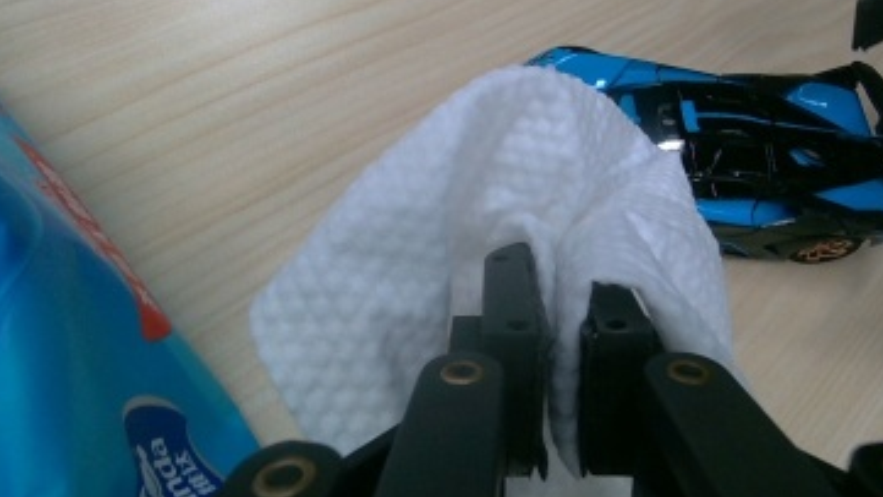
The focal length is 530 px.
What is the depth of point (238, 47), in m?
0.179
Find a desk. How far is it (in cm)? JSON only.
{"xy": [218, 72], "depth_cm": 17.4}
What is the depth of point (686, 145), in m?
0.162
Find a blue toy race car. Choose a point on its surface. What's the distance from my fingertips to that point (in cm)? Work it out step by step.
Where the fingertips would meet: at (542, 285), depth ≈ 11.2 cm
Blue toy race car: at (757, 145), depth ≈ 16.4 cm
Ahead = object depth - fingertip depth = 16.4 - 11.2 = 5.2 cm
Right of the fingertips ≈ 7.2 cm
Down from the fingertips ≈ -4.0 cm
Straight-line distance = √(ahead² + right² + down²) = √(5.2² + 7.2² + (-4.0)²) = 9.7 cm
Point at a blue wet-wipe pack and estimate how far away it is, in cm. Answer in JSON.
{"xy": [62, 375], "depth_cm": 8.2}
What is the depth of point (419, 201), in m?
0.102
